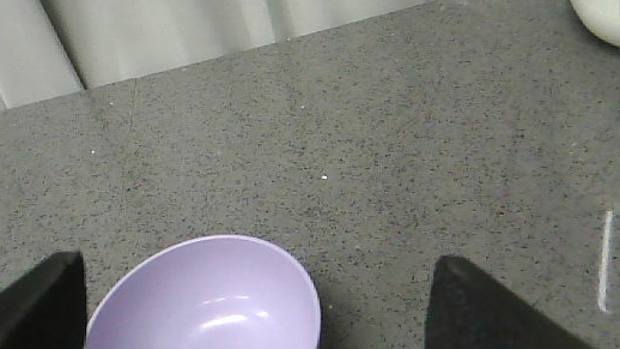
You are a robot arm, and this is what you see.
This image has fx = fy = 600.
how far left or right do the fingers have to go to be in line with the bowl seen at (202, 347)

3.3cm left, approximately.

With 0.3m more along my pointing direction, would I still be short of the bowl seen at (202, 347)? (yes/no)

No.

